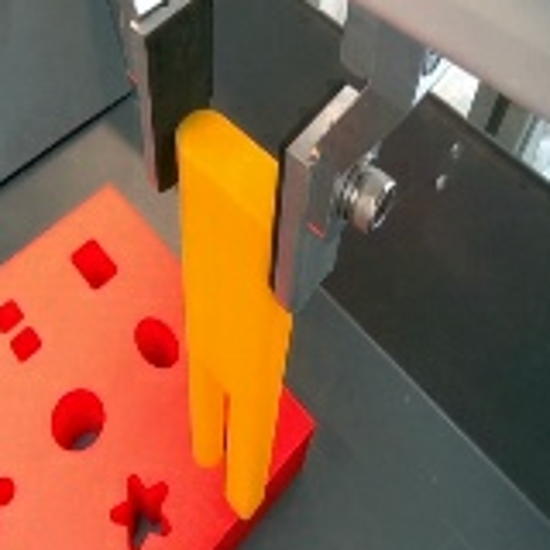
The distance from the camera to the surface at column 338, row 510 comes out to 387 millimetres.
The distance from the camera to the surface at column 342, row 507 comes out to 389 millimetres.
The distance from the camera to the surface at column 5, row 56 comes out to 502 millimetres.
